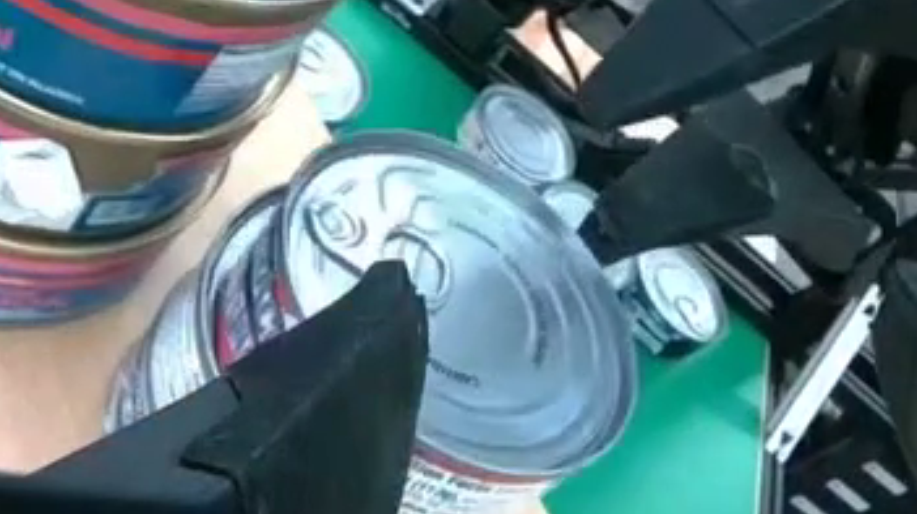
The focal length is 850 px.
Lining the jaws up with the bluish tin seen at 134,50 requires a translation of 8.5cm to the left and 2.4cm up.
Counting only the direction the gripper points, the bluish tin seen at 134,50 is ahead of the jaw tips by 4.6cm.
